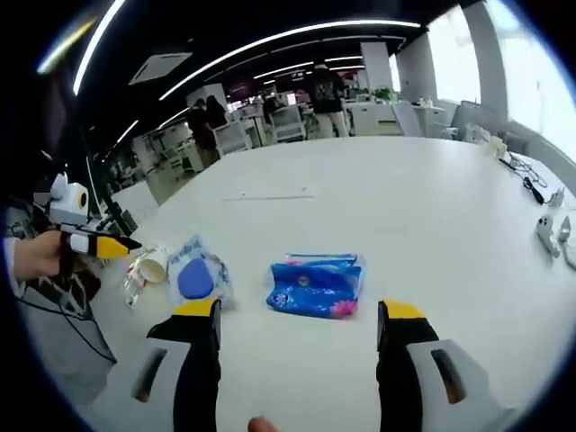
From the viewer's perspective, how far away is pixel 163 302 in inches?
11.47

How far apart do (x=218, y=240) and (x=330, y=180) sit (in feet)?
1.155

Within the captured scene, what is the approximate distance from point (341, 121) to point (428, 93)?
8.843 feet

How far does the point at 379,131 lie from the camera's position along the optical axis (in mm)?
2755

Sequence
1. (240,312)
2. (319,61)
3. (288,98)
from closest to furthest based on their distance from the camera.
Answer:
(240,312)
(319,61)
(288,98)

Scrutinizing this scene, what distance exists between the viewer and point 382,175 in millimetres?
513

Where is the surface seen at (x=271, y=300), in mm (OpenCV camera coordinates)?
(-36, 117, 258)

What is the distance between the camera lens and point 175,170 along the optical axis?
4173mm

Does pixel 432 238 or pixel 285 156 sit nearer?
pixel 432 238

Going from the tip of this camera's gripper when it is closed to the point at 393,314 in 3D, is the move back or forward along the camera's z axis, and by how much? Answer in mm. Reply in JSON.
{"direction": "back", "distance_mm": 49}

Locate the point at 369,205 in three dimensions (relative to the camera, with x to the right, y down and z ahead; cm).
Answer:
(16.6, -3.2, 41.2)

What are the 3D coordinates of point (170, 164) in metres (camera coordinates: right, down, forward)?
(-3.363, -1.481, 4.127)

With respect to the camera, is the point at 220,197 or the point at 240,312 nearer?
the point at 240,312

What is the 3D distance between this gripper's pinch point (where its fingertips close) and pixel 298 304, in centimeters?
13.8

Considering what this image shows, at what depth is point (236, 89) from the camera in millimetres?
2780

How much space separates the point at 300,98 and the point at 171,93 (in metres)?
4.008

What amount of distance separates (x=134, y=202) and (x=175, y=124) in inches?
170.45

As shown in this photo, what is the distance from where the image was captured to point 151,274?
13.02 inches

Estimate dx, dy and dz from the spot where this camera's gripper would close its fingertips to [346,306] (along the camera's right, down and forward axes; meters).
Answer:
(0.055, 0.059, 0.099)

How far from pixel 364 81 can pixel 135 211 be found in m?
5.618

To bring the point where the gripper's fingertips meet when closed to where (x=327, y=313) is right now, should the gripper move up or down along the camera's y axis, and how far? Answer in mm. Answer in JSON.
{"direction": "down", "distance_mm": 70}

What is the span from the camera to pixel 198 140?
3.052 meters

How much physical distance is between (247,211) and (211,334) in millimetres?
447

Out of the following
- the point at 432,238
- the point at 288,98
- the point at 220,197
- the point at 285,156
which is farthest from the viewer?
the point at 288,98

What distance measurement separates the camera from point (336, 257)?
309 millimetres

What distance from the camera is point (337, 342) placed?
20.0 cm

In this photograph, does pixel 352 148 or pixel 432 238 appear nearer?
pixel 432 238
